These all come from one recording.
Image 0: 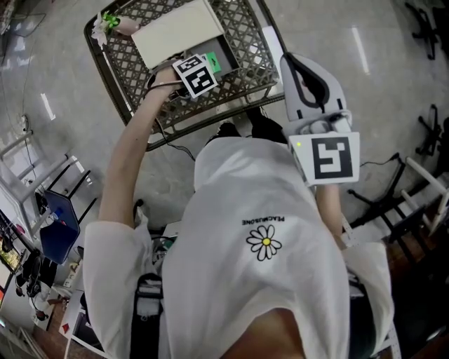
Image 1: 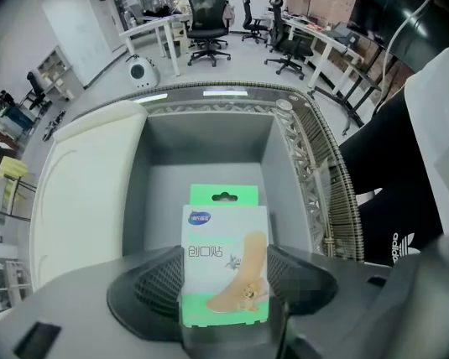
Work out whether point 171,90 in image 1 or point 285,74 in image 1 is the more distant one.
point 285,74 in image 1
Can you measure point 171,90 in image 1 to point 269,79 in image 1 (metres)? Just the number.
1.85
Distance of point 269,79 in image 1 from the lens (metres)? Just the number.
1.45
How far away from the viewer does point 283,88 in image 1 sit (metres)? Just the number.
0.24
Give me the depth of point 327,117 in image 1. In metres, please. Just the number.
1.22
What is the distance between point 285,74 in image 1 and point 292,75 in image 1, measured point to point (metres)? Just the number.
0.13
